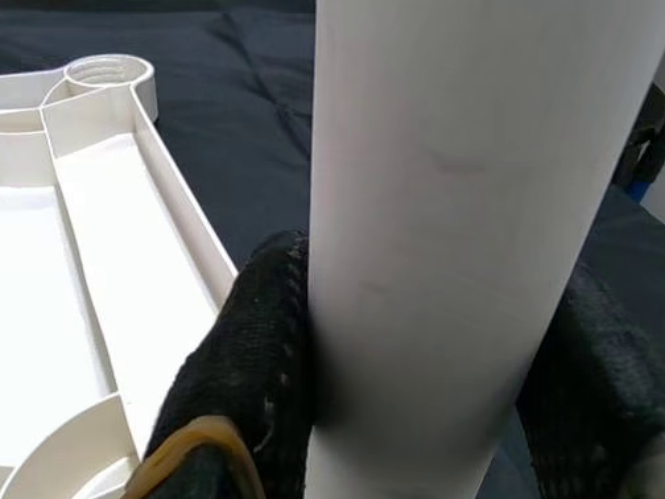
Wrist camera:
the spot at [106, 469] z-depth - 19 centimetres
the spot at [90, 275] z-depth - 25 centimetres
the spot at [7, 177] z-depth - 31 centimetres
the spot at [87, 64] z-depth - 39 centimetres
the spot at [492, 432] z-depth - 8 centimetres
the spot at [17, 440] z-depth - 19 centimetres
